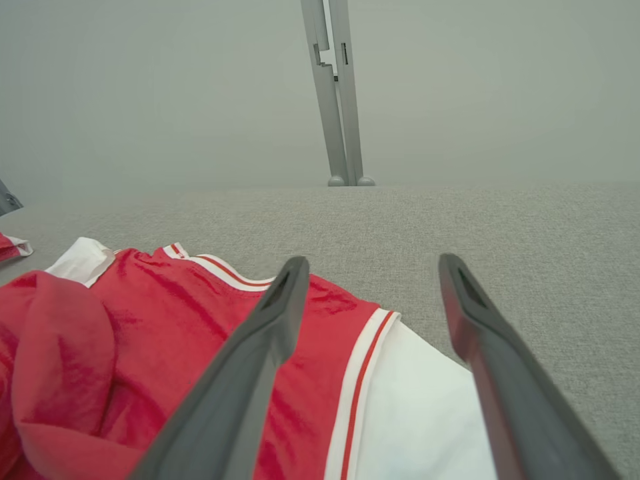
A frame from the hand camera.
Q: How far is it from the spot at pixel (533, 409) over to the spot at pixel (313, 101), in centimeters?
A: 68.4 centimetres
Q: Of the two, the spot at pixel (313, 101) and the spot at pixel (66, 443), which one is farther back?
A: The spot at pixel (313, 101)
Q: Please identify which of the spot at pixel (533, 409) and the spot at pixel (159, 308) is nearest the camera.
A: The spot at pixel (533, 409)
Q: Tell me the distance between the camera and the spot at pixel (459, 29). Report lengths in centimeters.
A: 51.7 centimetres
